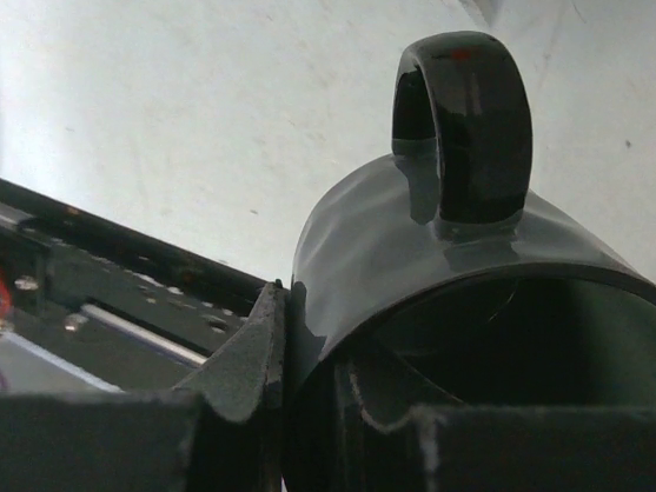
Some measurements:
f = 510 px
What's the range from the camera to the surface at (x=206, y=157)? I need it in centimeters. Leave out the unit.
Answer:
35.3
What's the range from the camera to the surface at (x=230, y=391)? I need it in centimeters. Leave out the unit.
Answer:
7.7
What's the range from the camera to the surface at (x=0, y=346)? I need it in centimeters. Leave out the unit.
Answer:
50.5
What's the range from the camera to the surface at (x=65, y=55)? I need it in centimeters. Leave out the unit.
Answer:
37.6
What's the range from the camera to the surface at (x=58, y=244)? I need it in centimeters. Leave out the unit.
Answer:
42.7
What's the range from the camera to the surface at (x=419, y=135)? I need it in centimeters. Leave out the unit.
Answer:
14.1
